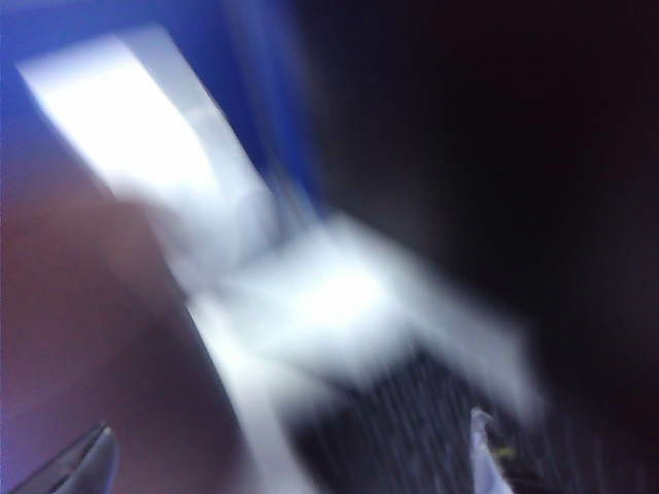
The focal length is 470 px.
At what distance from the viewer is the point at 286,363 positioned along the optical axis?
0.41m

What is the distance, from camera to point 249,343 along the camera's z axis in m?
0.44

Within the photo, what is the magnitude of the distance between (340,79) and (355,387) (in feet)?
0.72

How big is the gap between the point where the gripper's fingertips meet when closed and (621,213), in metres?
0.14

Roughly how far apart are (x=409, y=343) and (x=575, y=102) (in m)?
0.24

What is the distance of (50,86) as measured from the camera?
16.30 inches

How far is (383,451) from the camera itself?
31.5 centimetres

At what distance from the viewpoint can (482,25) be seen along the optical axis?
17.6 centimetres

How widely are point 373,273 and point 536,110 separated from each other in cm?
31.3

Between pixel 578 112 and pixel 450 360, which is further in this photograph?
pixel 450 360

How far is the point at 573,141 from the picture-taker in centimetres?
17.2

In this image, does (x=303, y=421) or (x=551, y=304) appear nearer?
(x=551, y=304)

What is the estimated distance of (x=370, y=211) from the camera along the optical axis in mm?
341

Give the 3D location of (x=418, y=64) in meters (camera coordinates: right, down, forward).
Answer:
(0.038, -0.083, 0.215)

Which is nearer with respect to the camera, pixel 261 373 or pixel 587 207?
pixel 587 207

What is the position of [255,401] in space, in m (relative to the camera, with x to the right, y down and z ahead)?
(-0.066, 0.129, 0.387)

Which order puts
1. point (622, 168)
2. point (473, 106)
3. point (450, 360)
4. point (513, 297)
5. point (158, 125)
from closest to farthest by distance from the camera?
point (622, 168) → point (473, 106) → point (513, 297) → point (450, 360) → point (158, 125)

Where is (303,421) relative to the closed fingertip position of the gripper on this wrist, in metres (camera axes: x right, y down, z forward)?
(-0.015, 0.096, 0.259)

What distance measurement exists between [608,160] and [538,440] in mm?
201

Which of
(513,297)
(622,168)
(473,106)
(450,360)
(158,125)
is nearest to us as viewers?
(622,168)

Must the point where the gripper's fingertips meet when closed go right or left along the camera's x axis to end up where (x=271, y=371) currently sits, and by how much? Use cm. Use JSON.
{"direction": "left", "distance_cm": 4.7}

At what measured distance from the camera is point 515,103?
0.18 m

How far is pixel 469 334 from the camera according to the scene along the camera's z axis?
364 mm

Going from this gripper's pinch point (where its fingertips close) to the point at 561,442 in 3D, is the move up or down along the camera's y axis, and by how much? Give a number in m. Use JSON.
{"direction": "down", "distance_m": 0.083}

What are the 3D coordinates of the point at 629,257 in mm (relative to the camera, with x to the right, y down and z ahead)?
(113, 5, 181)

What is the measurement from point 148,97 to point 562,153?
0.38m

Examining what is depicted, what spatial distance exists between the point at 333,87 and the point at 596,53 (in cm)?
16.7
